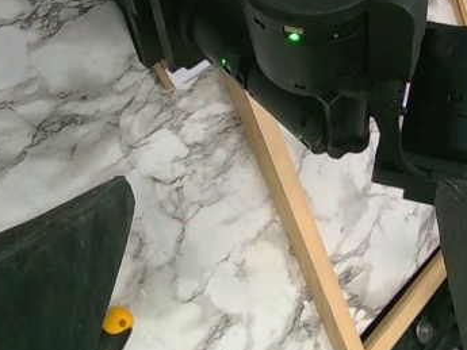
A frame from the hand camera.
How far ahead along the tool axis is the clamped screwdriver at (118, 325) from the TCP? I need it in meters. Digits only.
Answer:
0.041
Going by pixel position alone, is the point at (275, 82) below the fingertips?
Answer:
no
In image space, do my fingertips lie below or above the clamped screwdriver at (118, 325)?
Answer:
above
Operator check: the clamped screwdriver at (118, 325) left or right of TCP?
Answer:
left
